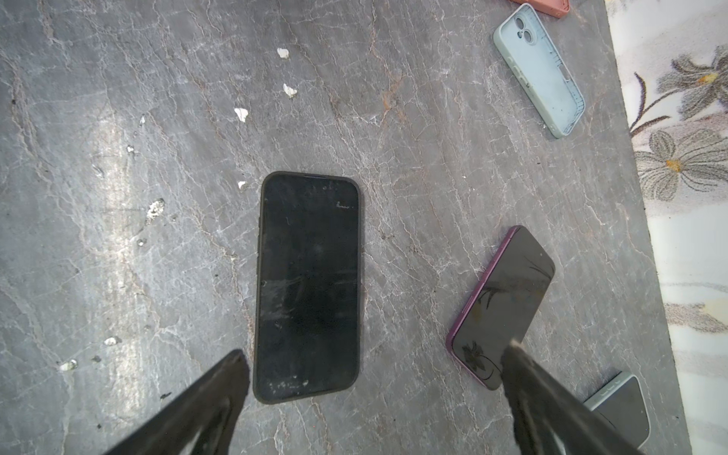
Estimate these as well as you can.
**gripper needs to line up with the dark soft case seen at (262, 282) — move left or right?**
Left.

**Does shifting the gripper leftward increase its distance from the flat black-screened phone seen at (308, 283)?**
No.

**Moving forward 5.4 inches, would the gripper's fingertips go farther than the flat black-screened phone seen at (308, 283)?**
Yes.

